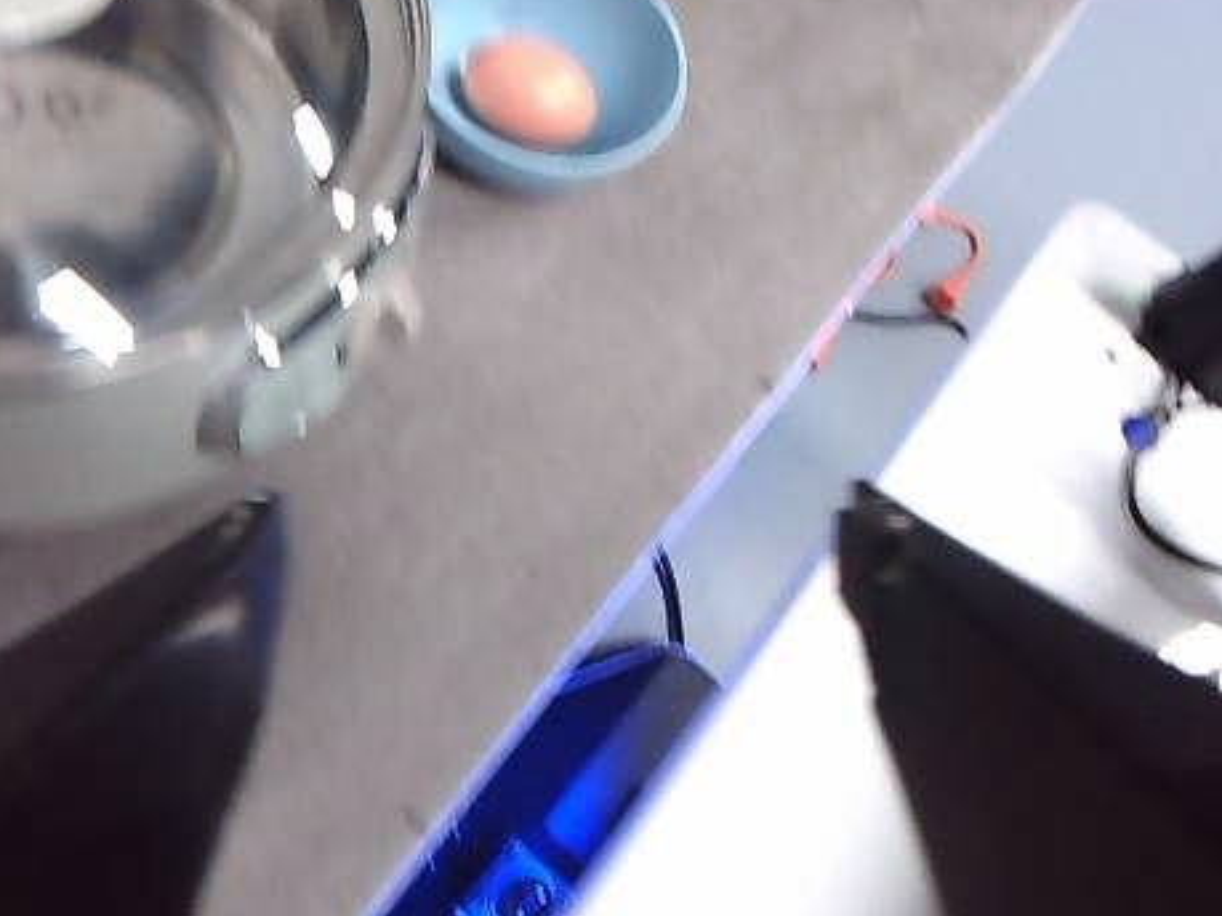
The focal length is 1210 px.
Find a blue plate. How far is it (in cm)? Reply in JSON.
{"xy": [640, 38], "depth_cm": 50.6}
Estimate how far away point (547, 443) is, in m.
0.462
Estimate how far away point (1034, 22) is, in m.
0.635
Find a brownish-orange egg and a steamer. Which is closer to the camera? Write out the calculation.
Brownish-orange egg: pixel (525, 86), depth ≈ 48.9 cm
Steamer: pixel (14, 414), depth ≈ 29.6 cm
Depths: 29.6 < 48.9
Answer: steamer
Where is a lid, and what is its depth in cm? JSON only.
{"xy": [41, 91], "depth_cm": 42.4}
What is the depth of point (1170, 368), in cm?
55.7
